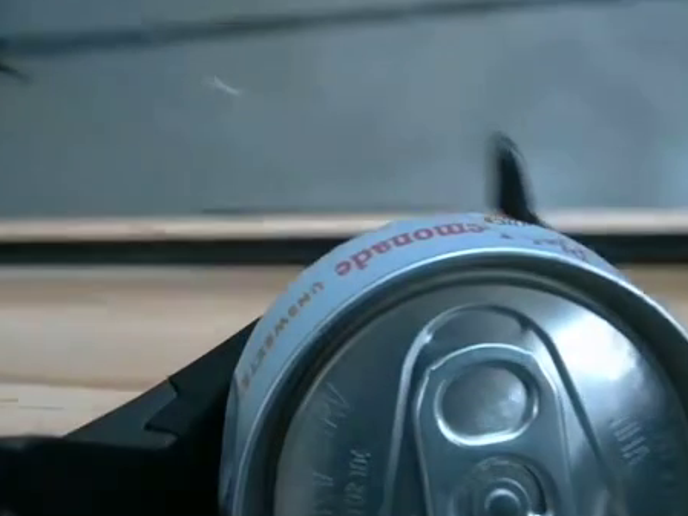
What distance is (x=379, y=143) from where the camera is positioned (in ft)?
4.90

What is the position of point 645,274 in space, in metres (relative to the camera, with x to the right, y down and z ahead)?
(0.202, 0.011, 0.312)

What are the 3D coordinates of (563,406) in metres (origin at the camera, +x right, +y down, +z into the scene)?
(0.029, 0.020, 0.063)

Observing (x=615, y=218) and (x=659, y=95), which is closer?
(x=615, y=218)

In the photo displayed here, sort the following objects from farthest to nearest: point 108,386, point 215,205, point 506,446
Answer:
point 215,205, point 108,386, point 506,446

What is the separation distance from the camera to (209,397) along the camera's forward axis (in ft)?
0.23

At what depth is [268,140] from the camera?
1.61m

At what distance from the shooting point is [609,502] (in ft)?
0.20

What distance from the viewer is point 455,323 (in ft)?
0.21

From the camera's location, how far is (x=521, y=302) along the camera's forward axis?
0.06 m

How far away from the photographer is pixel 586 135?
133.4 cm

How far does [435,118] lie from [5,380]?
4.301ft

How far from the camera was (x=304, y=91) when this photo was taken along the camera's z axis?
1.67 m

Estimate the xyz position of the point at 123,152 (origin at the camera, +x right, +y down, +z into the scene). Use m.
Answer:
(-0.737, -0.357, 1.749)

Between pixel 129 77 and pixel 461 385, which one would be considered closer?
pixel 461 385

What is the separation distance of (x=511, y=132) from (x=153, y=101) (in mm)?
1240

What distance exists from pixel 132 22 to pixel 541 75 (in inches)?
63.57

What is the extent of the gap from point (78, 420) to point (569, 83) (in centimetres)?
150.5

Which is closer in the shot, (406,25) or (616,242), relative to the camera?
(616,242)

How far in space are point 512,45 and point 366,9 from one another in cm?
55.0

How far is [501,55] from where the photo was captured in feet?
5.01

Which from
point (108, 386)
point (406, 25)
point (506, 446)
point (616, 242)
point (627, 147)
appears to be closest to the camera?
point (506, 446)
